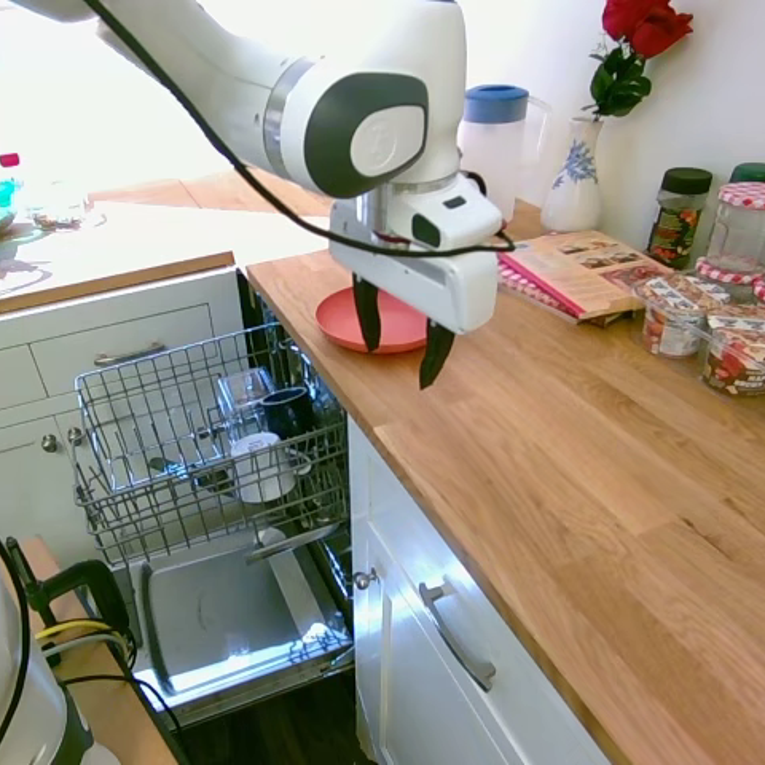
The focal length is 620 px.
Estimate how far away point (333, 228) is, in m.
0.647
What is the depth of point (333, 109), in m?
0.410
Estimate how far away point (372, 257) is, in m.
0.612
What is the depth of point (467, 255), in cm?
51.0
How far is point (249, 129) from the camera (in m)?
0.468
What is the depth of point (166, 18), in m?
0.413
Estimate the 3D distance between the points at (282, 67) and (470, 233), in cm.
19.1
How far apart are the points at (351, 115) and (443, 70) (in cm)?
10.1
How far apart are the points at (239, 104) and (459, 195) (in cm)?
19.4
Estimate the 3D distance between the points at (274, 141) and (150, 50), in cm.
10.1
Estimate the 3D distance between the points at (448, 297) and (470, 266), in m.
0.040
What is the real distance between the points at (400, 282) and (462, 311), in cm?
8.1
